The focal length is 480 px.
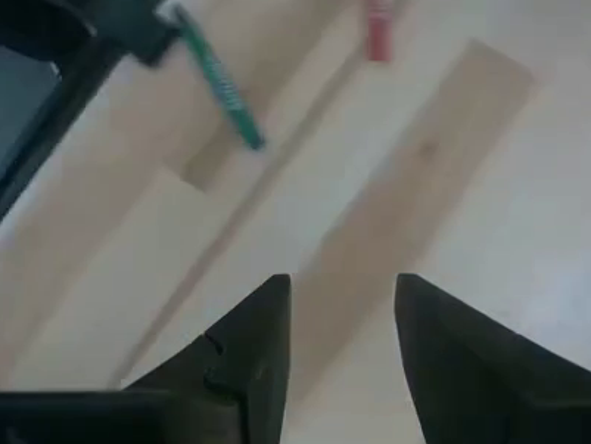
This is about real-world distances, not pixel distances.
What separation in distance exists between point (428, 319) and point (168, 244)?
0.173 meters

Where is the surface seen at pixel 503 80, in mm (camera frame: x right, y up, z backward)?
(98, 67, -222)

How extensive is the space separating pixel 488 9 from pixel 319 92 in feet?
0.296

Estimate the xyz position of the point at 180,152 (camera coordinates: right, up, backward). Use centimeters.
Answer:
(-5.7, 3.5, -23.8)

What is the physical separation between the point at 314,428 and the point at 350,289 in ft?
0.212

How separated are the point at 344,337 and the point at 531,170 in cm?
11.5

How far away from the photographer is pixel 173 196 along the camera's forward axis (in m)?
0.237

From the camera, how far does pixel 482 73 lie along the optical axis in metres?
0.224

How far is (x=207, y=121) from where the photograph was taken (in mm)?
238

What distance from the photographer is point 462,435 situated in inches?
2.89

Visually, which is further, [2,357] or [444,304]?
[2,357]

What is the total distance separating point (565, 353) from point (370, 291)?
0.088 metres

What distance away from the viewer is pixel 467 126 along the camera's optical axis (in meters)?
0.222

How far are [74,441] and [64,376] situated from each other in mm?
231

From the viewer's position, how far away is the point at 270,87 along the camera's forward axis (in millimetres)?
236

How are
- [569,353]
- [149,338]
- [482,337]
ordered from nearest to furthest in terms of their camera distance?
1. [482,337]
2. [569,353]
3. [149,338]

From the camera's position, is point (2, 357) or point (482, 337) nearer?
point (482, 337)

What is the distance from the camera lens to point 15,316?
0.242 m

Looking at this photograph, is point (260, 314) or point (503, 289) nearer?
point (260, 314)

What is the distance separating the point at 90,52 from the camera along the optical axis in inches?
9.78

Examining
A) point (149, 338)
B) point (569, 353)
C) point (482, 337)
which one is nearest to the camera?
point (482, 337)

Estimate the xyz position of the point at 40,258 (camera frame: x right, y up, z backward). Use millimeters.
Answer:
(-130, -19, -243)

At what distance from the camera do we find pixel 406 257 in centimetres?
22.1
